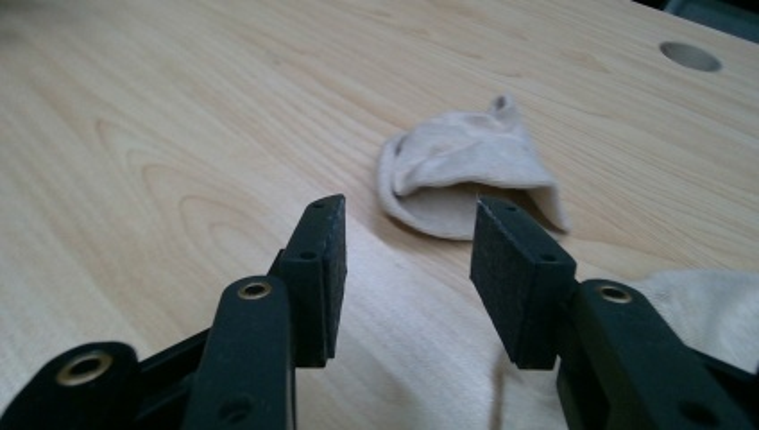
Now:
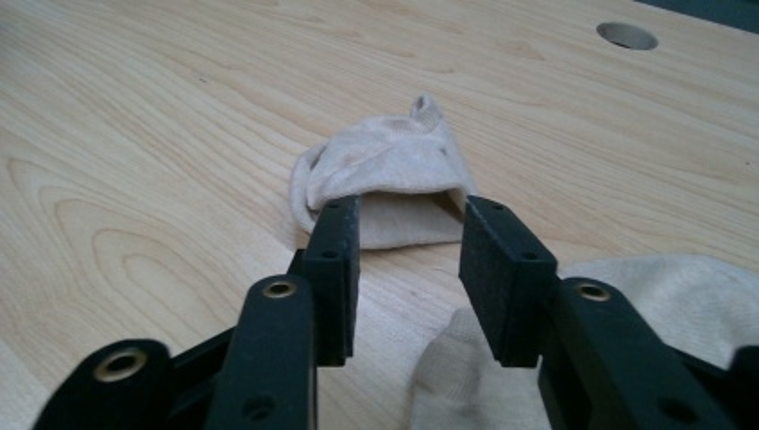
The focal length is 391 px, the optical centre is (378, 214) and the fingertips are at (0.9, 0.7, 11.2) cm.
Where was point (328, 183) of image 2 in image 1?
[419, 171]
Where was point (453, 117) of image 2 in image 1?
[523, 120]
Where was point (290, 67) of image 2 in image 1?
[361, 57]
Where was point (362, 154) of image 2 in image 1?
[448, 146]
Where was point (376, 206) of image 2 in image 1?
[458, 198]
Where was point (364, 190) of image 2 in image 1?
[458, 180]
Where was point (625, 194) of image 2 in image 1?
[697, 211]
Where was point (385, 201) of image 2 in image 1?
[467, 194]
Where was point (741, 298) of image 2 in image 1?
out of view
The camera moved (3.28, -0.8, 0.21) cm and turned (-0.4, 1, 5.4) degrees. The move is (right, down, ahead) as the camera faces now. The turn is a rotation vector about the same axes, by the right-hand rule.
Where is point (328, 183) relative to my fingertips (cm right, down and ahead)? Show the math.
In image 1: (419, 171)
Lens distortion: small
With the camera's turn undone = (419, 171) rotated by (0.4, -1, -5.4) degrees = (408, 165)
Disparity in x = 408 - 328 = 80 px
Pixels from centre = 408 - 378 = 30 px
Depth = (focal length * move right - pixels from centre * move ahead) / disparity = (391 * 3.28 - 30 * 0.21) / 80 = (1282.48 - 6.3) / 80 = 1276.18 / 80 = 16.0 cm
Right of the camera = (x - centre x) * depth / focal length = (328 - 378) * 16.0 / 391 = -2.0 cm
Down from the camera = (y - centre y) * depth / focal length = (183 - 214) * 16.0 / 391 = -1.3 cm
From the fingertips = (right, down, depth) - fingertips = (-2.0, -1.3, 16.0) - (0.9, 0.7, 11.2) = (-2.9, -2.0, 4.8) cm
Between the fingers? no
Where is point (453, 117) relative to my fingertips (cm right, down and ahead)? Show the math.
In image 1: (523, 120)
Lens distortion: small
With the camera's turn undone = (523, 120) rotated by (0.4, -1, -5.4) degrees = (506, 105)
Disparity in x = 506 - 453 = 53 px
Pixels from centre = 506 - 378 = 128 px
Depth = (focal length * move right - pixels from centre * move ahead) / disparity = (391 * 3.28 - 128 * 0.21) / 53 = (1282.48 - 26.88) / 53 = 1255.6 / 53 = 23.7 cm
Right of the camera = (x - centre x) * depth / focal length = (453 - 378) * 23.7 / 391 = 4.5 cm
Down from the camera = (y - centre y) * depth / focal length = (117 - 214) * 23.7 / 391 = -5.9 cm
From the fingertips = (right, down, depth) - fingertips = (4.5, -5.9, 23.7) - (0.9, 0.7, 11.2) = (3.6, -6.6, 12.5) cm
Between the fingers? no
